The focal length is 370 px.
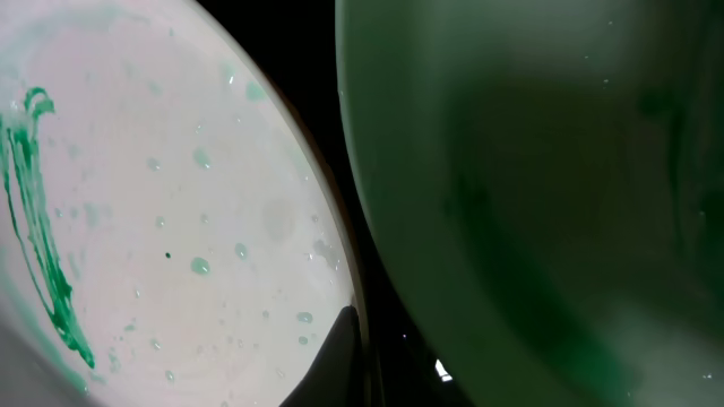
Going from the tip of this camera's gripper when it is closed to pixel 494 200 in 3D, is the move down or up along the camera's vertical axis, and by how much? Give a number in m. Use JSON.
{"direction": "up", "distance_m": 0.035}

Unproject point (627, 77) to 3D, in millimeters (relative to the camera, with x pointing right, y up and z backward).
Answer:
(46, 21, -62)

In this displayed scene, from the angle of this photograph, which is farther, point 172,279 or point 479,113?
point 172,279

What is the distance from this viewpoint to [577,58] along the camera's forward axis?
2.48 inches

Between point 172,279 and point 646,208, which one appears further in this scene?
point 172,279

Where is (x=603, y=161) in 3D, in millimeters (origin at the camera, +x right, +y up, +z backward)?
(45, 8, -68)

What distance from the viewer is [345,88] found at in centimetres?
8.0

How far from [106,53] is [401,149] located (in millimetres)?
88

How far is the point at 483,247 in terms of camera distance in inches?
3.04

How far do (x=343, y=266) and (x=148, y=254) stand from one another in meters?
0.070

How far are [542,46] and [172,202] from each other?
10.4 centimetres

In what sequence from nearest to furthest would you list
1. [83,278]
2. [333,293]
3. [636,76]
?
[636,76] < [333,293] < [83,278]

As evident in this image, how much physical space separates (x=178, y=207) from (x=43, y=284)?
0.263 feet

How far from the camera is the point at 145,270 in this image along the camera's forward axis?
0.401 feet

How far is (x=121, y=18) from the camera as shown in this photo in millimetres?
97

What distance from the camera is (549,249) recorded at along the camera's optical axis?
0.074 m

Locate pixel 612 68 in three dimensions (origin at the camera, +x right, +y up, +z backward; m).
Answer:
(0.043, 0.023, -0.062)

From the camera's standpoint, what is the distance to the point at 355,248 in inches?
3.64

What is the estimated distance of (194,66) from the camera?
0.095 meters

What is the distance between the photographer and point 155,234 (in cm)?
11.6

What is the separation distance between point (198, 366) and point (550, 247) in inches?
4.65

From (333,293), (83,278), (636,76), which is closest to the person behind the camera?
(636,76)

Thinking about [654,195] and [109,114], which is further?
[109,114]

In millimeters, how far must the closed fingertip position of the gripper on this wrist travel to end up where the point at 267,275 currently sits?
31

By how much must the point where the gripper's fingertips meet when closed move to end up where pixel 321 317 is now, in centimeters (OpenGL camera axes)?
(-1.0, 0.3, -0.6)

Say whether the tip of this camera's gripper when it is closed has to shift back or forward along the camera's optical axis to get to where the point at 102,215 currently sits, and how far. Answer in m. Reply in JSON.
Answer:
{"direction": "forward", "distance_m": 0.027}
